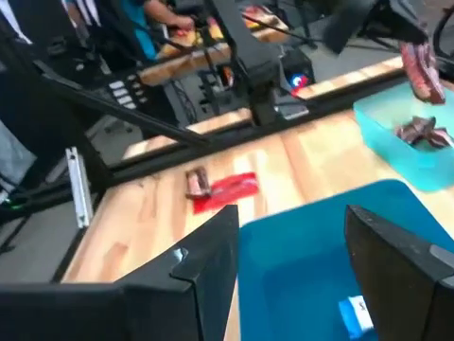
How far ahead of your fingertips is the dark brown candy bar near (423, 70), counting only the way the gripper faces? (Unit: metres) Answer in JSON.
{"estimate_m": 0.30}
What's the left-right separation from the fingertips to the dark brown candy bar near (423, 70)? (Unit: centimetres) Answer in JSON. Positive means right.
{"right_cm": 17}
